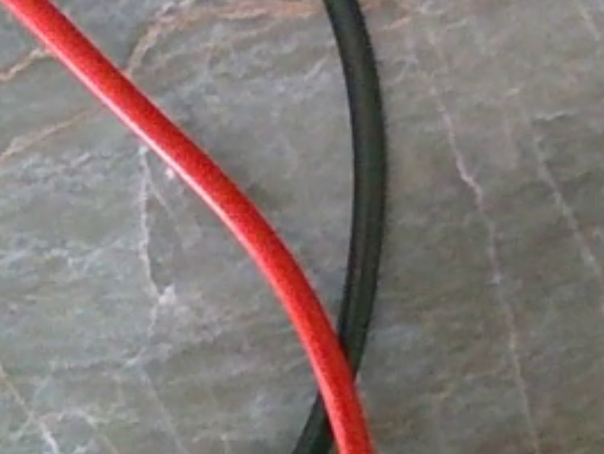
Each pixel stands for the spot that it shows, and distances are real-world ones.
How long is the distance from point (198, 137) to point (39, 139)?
0.018 meters

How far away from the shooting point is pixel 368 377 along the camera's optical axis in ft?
0.300

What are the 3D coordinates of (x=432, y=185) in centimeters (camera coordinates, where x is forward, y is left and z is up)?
(9.0, -1.3, 0.4)

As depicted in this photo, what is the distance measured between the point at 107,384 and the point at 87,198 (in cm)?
2.0

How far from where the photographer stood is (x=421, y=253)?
9.0cm

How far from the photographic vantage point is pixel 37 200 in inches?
3.90

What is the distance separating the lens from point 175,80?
96 millimetres

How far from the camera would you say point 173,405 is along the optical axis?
9.6 cm

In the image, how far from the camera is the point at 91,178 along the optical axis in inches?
3.85

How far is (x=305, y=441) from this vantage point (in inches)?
3.59

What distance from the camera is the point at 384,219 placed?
0.091m

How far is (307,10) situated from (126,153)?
24 millimetres

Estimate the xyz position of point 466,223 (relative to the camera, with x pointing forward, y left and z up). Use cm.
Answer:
(8.9, -1.7, 0.0)

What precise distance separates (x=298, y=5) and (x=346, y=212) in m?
0.022

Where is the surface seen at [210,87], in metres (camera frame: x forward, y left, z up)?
(0.095, 0.009, 0.014)

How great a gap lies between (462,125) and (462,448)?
3.3cm

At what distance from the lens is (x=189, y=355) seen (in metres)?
0.095
